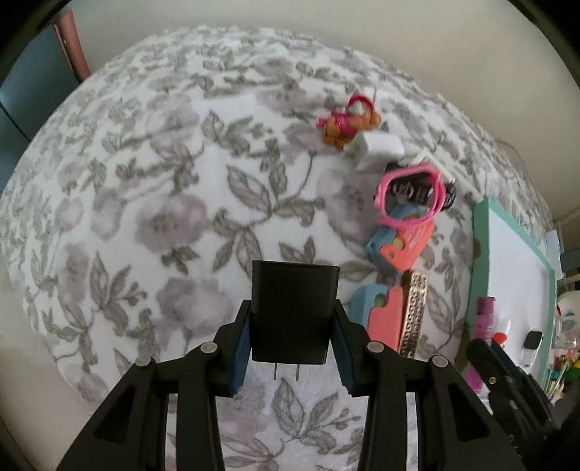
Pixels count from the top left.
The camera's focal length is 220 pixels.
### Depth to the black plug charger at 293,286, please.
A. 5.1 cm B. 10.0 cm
B

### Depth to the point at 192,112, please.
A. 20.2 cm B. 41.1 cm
A

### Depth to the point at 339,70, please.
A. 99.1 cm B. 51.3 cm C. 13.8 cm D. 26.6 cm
D

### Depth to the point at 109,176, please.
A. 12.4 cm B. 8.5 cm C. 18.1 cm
C

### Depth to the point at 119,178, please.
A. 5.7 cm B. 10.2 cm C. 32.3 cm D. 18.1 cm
D

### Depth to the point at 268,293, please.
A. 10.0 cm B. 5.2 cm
A

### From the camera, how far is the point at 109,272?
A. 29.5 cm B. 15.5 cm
B

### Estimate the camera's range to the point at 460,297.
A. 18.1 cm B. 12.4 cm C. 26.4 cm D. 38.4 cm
A

